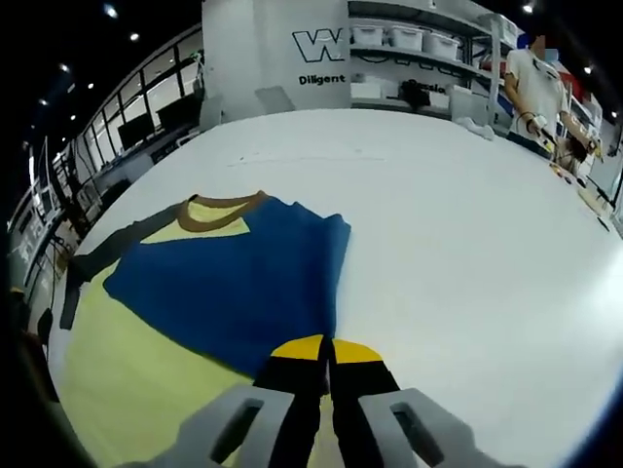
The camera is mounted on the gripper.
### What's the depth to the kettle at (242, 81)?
I can't answer that: there isn't a kettle in the photo.

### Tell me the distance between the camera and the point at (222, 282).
The point at (222, 282) lies at roughly 0.15 m from the camera.

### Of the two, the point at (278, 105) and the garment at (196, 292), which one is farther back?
Comparing the point at (278, 105) with the garment at (196, 292), the object at greater depth is the point at (278, 105).

